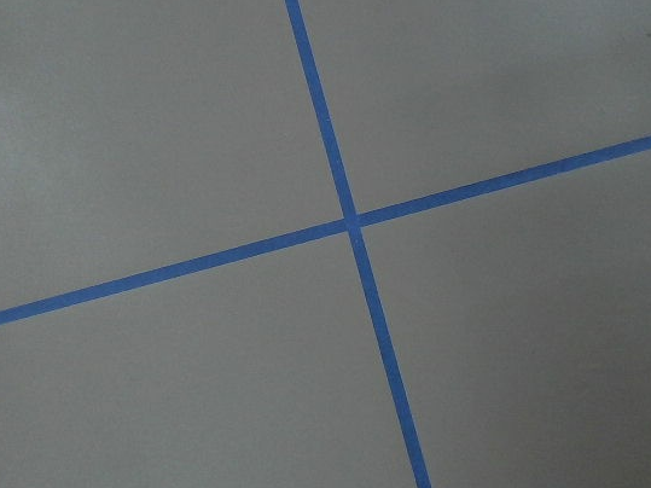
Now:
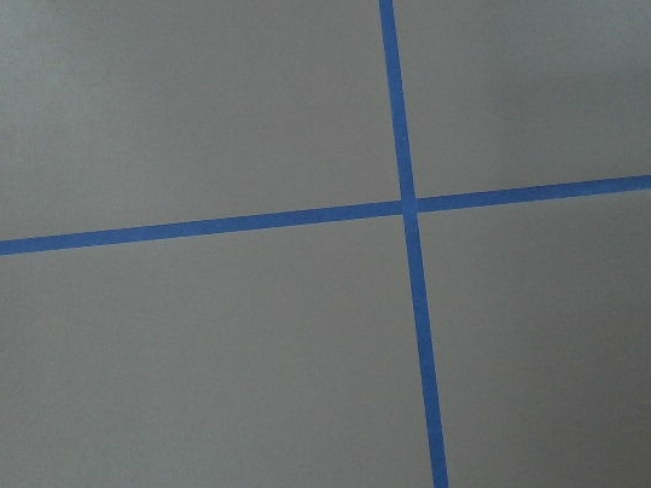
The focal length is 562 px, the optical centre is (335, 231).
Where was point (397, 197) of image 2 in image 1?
[340, 216]
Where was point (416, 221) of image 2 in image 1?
[360, 235]
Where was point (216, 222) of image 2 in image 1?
[180, 266]
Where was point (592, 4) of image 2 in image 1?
[487, 14]
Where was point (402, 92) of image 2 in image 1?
[330, 121]
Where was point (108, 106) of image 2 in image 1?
[66, 176]
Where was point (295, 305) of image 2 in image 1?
[263, 329]
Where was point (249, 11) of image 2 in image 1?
[180, 70]
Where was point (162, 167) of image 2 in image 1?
[123, 223]
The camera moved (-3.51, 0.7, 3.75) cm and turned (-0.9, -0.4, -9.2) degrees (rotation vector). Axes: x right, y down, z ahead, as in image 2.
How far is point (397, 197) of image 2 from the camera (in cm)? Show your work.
In image 1: (340, 216)
Lens distortion: small
Corrected for the turn = (340, 216) rotated by (0.9, 0.4, 9.2) degrees = (347, 209)
Shift in x = 347 - 397 = -50 px
Pixels from centre = 347 - 335 = 12 px
Depth = (focal length × move right - pixels from centre × move ahead) / shift = (562 × (-3.51) - 12 × 3.75) / (-50) = (-1972.62 - 45) / (-50) = -2017.62 / (-50) = 40.4 cm
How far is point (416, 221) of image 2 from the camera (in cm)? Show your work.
In image 1: (360, 235)
Lens distortion: small
Corrected for the turn = (360, 235) rotated by (0.9, 0.4, 9.2) degrees = (364, 230)
Shift in x = 364 - 416 = -52 px
Pixels from centre = 364 - 335 = 29 px
Depth = (focal length × move right - pixels from centre × move ahead) / shift = (562 × (-3.51) - 29 × 3.75) / (-52) = (-1972.62 - 108.75) / (-52) = -2081.37 / (-52) = 40.0 cm
